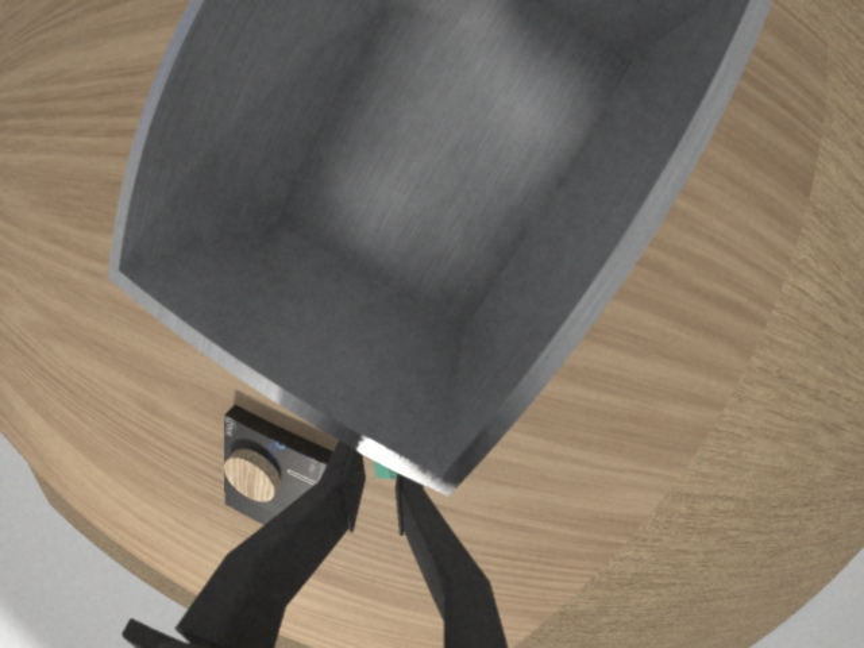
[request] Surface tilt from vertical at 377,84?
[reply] 90°.
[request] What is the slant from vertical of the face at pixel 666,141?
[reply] 0°.
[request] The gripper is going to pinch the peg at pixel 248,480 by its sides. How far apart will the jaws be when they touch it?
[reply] 3.3 cm.
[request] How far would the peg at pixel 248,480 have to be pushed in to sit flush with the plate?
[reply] 0.8 cm.
